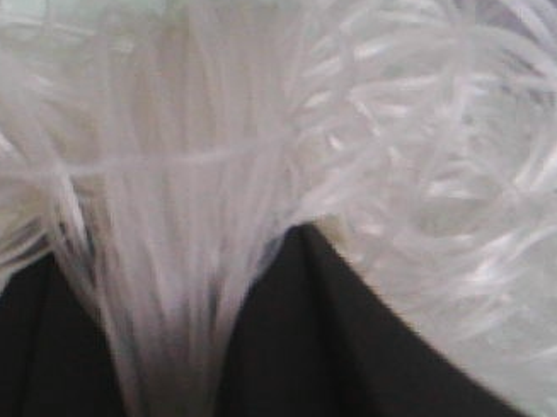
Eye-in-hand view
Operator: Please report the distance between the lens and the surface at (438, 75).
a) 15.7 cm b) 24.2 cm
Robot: a
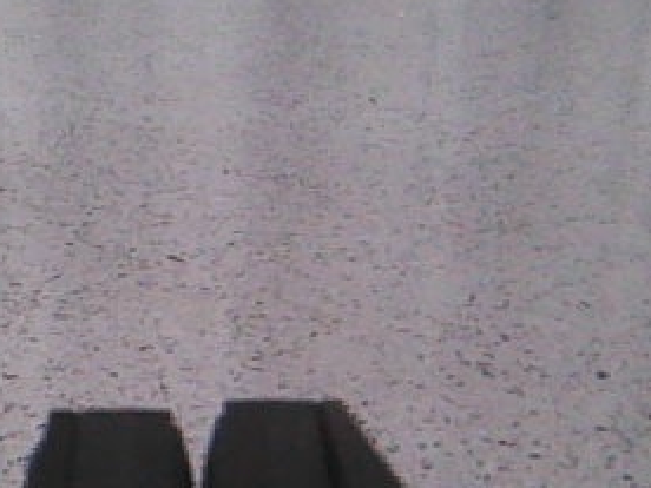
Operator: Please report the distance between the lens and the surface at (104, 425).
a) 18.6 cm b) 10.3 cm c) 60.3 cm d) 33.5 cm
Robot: b
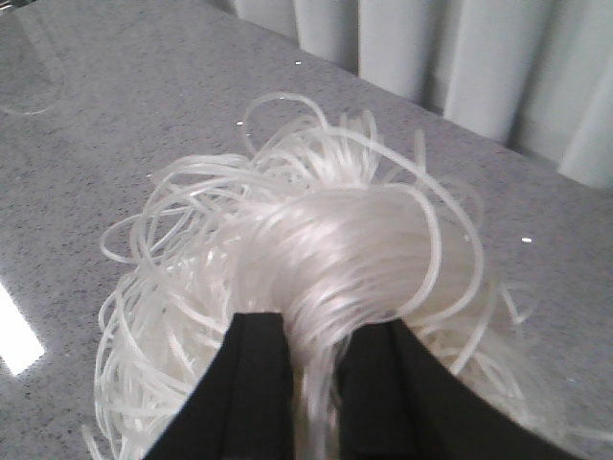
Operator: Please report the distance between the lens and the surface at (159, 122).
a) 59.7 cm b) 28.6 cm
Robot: a
